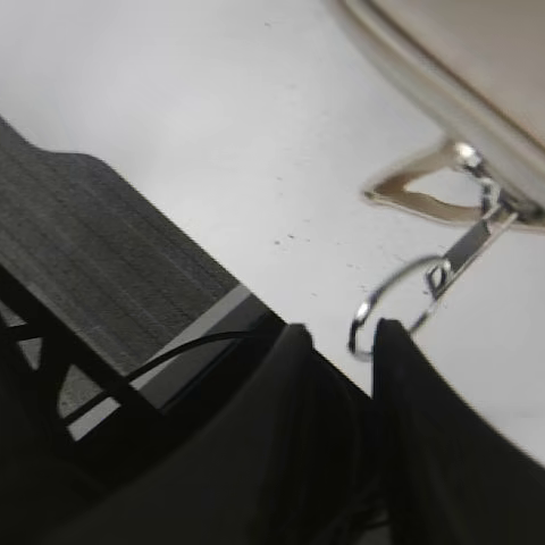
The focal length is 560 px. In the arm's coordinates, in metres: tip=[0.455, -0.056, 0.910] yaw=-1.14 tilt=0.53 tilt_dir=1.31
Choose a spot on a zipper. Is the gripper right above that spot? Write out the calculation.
Zipper: at (487, 217)
Going straight down, the gripper lands at: (466, 278)
Gap right in the picture ~ 0.008 m
Gap up in the picture ~ 0.027 m
Picture right, in the arm's axes = (cos(yaw), sin(yaw)) = (cos(-1.14), sin(-1.14)) = (0.418, -0.909)
Picture up, in the arm's axes = (-sin(yaw), cos(yaw)) = (0.909, 0.418)
Move = gap right * picture right + gap up * picture up = 0.008 * (0.418, -0.909) + 0.027 * (0.909, 0.418) = (0.028, 0.004) m
Goal = tip + move = (0.455, -0.056) + (0.028, 0.004) = (0.483, -0.052) m
Distance to move = sqrt(0.028**2 + 0.004**2) = 0.028 m
Lined up (within 0.02 m)? 0.028 >= 0.02, so no
